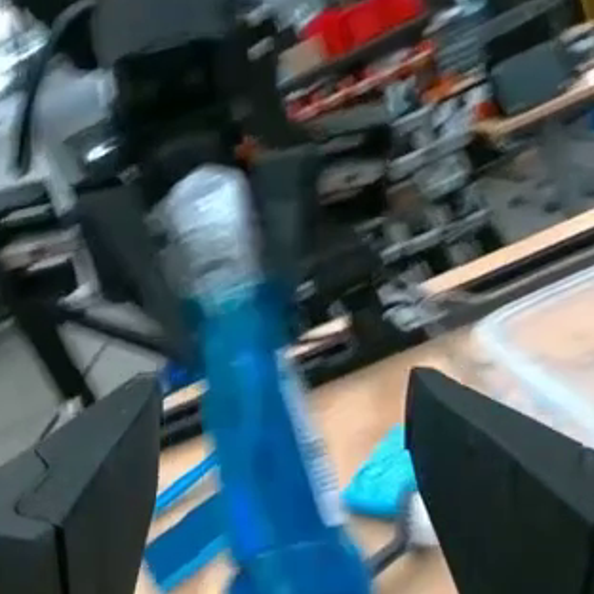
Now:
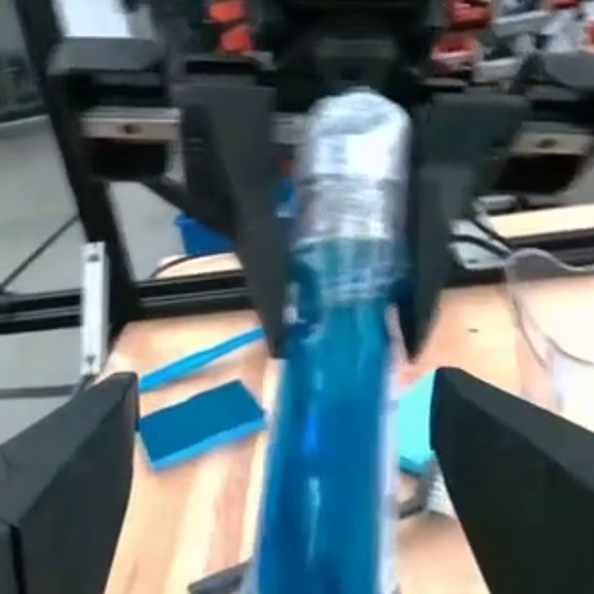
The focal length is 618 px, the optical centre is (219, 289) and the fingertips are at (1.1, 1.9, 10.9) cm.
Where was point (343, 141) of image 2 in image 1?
[197, 203]
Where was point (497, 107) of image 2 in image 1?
[296, 156]
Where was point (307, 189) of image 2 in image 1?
[180, 244]
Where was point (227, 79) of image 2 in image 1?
[107, 191]
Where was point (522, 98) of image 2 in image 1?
[314, 148]
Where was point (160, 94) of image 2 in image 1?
[56, 221]
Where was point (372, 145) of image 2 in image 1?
[219, 199]
